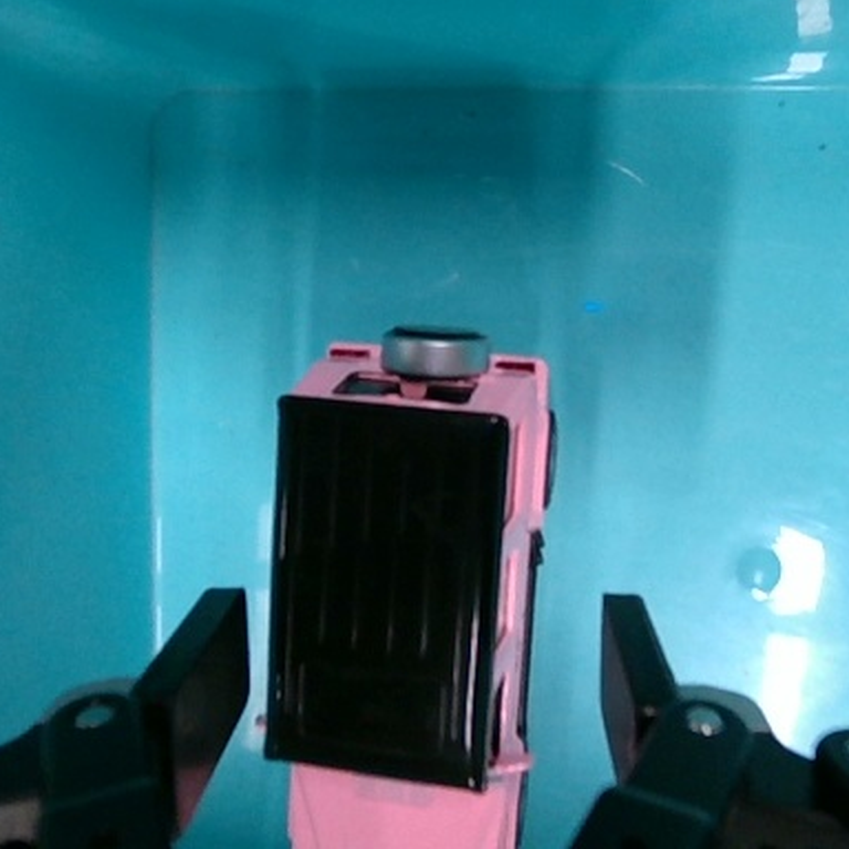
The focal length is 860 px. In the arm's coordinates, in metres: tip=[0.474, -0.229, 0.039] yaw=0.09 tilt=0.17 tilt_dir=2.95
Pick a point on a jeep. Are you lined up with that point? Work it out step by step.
Jeep: at (410, 617)
Where the gripper would land: (428, 633)
Error right in the picture ~ 0.001 m
Error up in the picture ~ 0.010 m
Picture right, in the arm's axes = (cos(yaw), sin(yaw)) = (cos(0.09), sin(0.09)) = (0.996, 0.090)
Picture up, in the arm's axes = (-sin(yaw), cos(yaw)) = (-0.090, 0.996)
Move = error right * picture right + error up * picture up = 0.001 * (0.996, 0.090) + 0.010 * (-0.090, 0.996) = (0.000, 0.010) m
Target = tip + move = (0.474, -0.229) + (0.000, 0.010) = (0.474, -0.219) m
Length of the move = sqrt(0.000**2 + 0.010**2) = 0.010 m
Lined up (within 0.02 m)? 0.010 < 0.02, so yes
